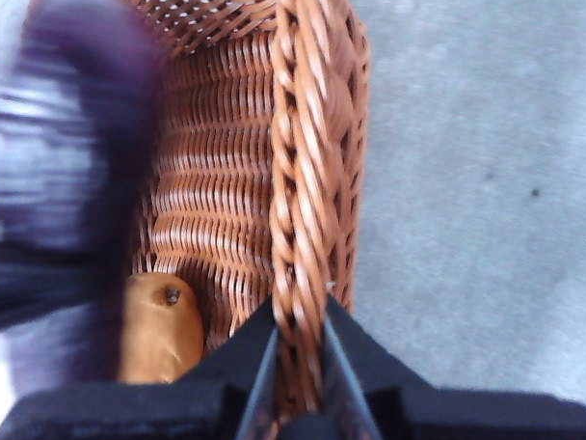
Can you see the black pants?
No

Estimate how far from the lens the orange-brown potato is. In mm, please. No need to be exact.
197 mm

Can you tell me which is farther away, the eggplant at pixel (77, 133) or point (433, 319)?
Point (433, 319)

I want to know how far point (27, 188) is from point (250, 16). In mm, please. No need to be exact.
127 mm

